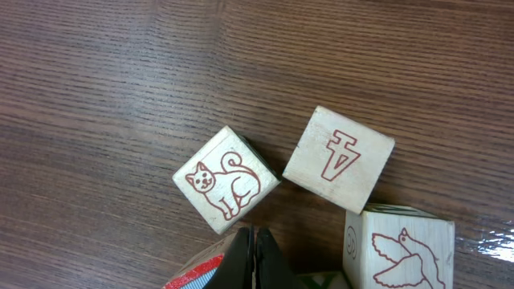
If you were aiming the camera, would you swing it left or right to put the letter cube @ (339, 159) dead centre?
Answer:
right
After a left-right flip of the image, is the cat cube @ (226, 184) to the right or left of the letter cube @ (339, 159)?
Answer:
right
